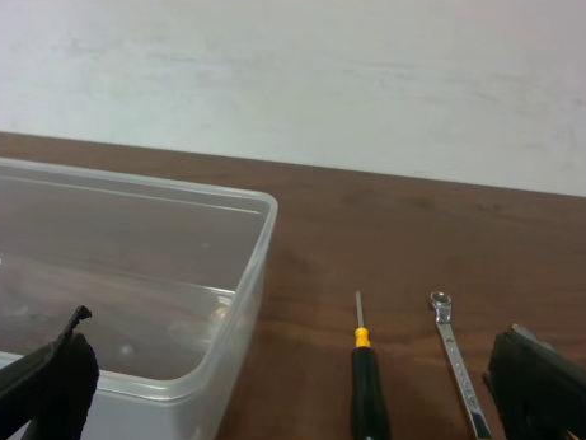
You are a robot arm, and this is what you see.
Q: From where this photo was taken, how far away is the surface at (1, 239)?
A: The surface at (1, 239) sits about 0.378 m away.
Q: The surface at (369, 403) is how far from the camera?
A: Its depth is about 0.264 m.
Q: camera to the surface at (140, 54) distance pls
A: Roughly 0.560 m from the viewpoint.
